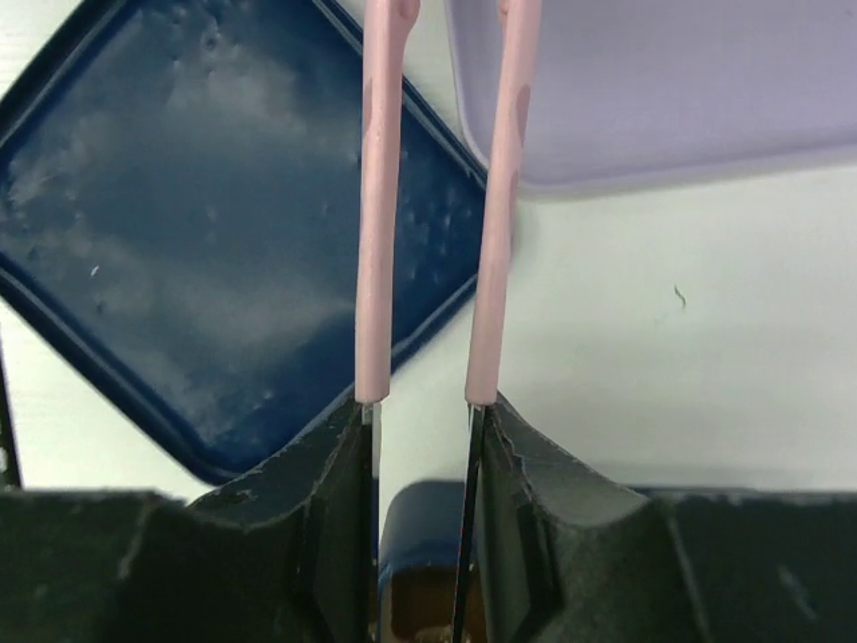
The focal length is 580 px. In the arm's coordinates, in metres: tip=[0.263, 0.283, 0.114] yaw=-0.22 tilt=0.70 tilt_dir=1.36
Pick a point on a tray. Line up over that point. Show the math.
Tray: at (154, 184)
Going straight down, the gripper lands at: (429, 319)
Error right in the picture ~ -0.116 m
Error up in the picture ~ 0.057 m
Picture right, in the arm's axes = (cos(yaw), sin(yaw)) = (cos(-0.22), sin(-0.22)) = (0.976, -0.218)
Picture up, in the arm's axes = (-sin(yaw), cos(yaw)) = (0.218, 0.976)
Move = error right * picture right + error up * picture up = -0.116 * (0.976, -0.218) + 0.057 * (0.218, 0.976) = (-0.101, 0.081) m
Target = tip + move = (0.263, 0.283) + (-0.101, 0.081) = (0.162, 0.364) m
Distance to move = sqrt((-0.101)**2 + 0.081**2) = 0.129 m
Lined up to begin with (within 0.02 m)? 0.129 >= 0.02, so no
